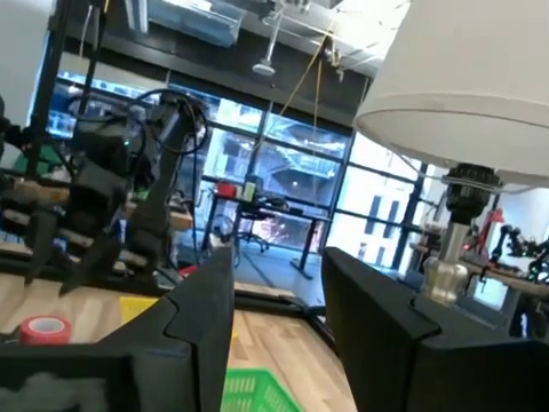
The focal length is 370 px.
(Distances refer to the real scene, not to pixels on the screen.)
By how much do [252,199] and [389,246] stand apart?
6.008 ft

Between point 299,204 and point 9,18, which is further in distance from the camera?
point 299,204

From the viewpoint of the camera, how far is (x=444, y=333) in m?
0.065

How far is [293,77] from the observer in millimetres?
4730

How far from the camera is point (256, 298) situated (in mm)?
832

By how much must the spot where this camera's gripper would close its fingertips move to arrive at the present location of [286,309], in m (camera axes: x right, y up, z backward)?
(0.022, -0.208, -0.712)

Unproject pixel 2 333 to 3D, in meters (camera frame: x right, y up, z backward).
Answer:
(-0.335, -0.158, -0.437)

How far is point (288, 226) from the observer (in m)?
4.678

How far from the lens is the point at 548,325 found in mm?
2854

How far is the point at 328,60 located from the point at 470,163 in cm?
481.6

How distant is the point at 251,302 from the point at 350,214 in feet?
13.848

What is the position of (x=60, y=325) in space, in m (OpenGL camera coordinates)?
(-0.284, -0.159, -0.476)

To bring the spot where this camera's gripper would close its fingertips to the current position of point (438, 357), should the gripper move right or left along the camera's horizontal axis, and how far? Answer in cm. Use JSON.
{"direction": "right", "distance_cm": 2.2}

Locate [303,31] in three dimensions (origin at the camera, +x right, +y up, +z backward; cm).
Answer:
(34.1, 207.1, -444.7)

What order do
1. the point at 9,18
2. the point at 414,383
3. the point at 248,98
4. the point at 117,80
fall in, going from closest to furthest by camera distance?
the point at 414,383 < the point at 9,18 < the point at 117,80 < the point at 248,98

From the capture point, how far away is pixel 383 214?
4972 millimetres

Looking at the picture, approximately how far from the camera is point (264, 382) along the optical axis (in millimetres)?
445

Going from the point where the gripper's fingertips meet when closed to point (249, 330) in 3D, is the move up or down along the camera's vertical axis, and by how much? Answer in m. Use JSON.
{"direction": "down", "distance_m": 0.212}

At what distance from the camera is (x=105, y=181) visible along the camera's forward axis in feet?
1.344

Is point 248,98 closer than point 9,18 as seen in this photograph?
No

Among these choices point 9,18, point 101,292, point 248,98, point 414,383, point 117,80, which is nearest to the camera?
point 414,383

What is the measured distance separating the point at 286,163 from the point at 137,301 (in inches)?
168.43

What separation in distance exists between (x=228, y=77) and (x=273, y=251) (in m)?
2.203

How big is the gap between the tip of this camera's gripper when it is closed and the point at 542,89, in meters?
0.256

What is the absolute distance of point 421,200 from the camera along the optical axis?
4.795 m

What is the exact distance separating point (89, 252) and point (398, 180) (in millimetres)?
4979

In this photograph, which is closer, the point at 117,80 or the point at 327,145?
the point at 117,80
